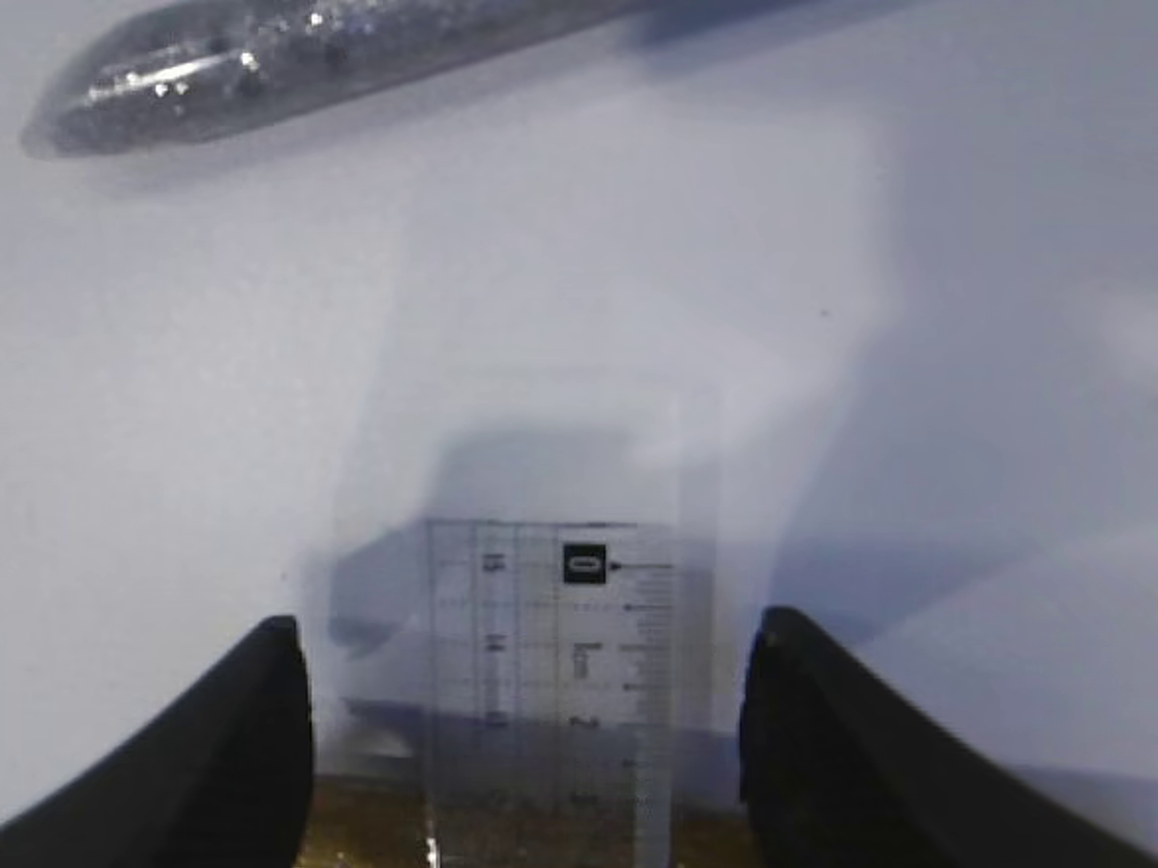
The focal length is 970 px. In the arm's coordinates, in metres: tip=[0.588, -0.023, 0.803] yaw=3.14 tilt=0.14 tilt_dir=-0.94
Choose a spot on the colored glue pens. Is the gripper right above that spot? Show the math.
Colored glue pens: at (490, 839)
Going straight down, the gripper lands at: (520, 638)
Error right in the image ≈ -0.004 m
Error up in the image ≈ -0.026 m
Image right, in the arm's axes = (cos(yaw), sin(yaw)) = (cos(3.14), sin(3.14)) = (-1.000, 0.002)
Image up, in the arm's axes = (-sin(yaw), cos(yaw)) = (-0.002, -1.000)
Move = error right * image right + error up * image up = -0.004 * (-1.000, 0.002) + (-0.026) * (-0.002, -1.000) = (0.004, 0.026) m
New position = tip + move = (0.588, -0.023) + (0.004, 0.026) = (0.592, 0.003) m
Distance to move = sqrt(0.004^2 + 0.026^2) = 0.026 m
Lined up (within 0.02 m)? 0.026 >= 0.02, so no
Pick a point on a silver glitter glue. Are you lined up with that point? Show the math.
Silver glitter glue: at (312, 60)
Going straight down, the gripper lands at: (520, 638)
Error right in the image ≈ -0.023 m
Error up in the image ≈ 0.067 m
Image right, in the arm's axes = (cos(yaw), sin(yaw)) = (cos(3.14), sin(3.14)) = (-1.000, 0.002)
Image up, in the arm's axes = (-sin(yaw), cos(yaw)) = (-0.002, -1.000)
Move = error right * image right + error up * image up = -0.023 * (-1.000, 0.002) + 0.067 * (-0.002, -1.000) = (0.023, -0.067) m
New position = tip + move = (0.588, -0.023) + (0.023, -0.067) = (0.611, -0.090) m
Distance to move = sqrt(0.023^2 + (-0.067)^2) = 0.071 m
Lined up (within 0.02 m)? 0.071 >= 0.02, so no
